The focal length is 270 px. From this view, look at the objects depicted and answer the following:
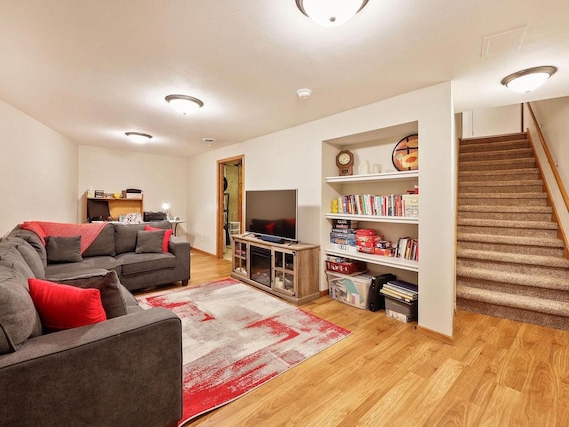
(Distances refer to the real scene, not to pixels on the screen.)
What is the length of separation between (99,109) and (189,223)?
3.71m

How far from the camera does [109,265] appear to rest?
3241 millimetres

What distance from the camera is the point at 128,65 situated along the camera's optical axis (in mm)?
2161

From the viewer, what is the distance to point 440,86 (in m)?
2.43

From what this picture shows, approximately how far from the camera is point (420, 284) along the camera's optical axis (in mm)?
2589

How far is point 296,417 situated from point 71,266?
298cm

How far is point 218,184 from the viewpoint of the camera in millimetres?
5598

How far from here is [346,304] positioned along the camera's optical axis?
3.26m

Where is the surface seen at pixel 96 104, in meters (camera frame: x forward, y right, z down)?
(3.07, -2.12, -1.23)

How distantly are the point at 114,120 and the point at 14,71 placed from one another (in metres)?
1.37

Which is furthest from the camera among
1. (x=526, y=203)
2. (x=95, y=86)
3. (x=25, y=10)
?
(x=526, y=203)

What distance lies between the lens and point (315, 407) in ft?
5.35

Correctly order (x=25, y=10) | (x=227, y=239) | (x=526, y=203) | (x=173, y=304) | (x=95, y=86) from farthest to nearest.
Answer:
(x=227, y=239), (x=526, y=203), (x=173, y=304), (x=95, y=86), (x=25, y=10)

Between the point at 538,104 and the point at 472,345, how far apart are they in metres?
3.90

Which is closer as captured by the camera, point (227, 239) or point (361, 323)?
point (361, 323)

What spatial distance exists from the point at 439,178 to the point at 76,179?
606cm

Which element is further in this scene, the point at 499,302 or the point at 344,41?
the point at 499,302

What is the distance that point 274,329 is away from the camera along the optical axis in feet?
8.41

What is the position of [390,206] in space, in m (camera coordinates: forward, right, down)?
(2.95, 1.15, -0.08)

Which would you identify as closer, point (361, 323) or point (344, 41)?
point (344, 41)

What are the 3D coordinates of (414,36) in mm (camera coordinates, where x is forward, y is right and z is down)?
(1751, 835, -1138)

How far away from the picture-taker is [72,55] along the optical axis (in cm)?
203

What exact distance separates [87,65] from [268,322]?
273 cm
